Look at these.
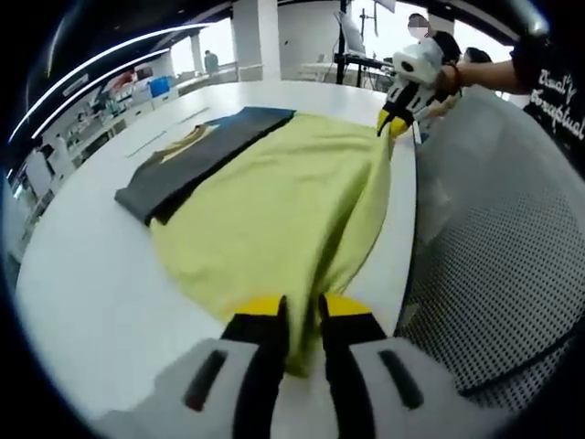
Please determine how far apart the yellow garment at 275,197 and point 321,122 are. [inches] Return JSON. {"estimate_in": 8.5}
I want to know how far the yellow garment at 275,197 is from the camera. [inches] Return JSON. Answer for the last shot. {"estimate_in": 7.6}
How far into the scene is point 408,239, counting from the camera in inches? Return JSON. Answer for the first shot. {"estimate_in": 6.1}
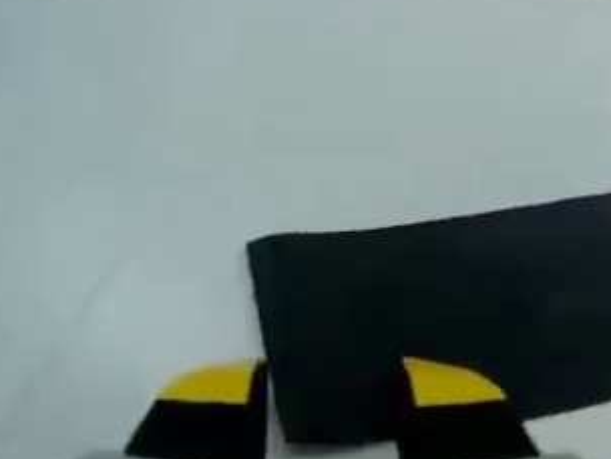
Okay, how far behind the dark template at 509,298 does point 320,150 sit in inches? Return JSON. {"estimate_in": 3.2}
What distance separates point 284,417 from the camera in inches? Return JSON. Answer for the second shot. {"estimate_in": 5.1}
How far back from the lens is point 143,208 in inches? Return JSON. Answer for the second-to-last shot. {"estimate_in": 7.2}
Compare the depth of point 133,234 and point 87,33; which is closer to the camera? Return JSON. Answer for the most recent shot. {"estimate": "point 133,234"}
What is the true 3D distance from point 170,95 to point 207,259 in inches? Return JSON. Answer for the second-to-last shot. {"estimate_in": 103.9}
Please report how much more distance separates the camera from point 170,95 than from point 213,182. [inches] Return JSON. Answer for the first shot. {"estimate_in": 56.0}
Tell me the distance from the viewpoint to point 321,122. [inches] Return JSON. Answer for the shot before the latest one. {"estimate_in": 13.0}
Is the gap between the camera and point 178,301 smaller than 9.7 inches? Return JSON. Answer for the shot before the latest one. {"estimate": true}
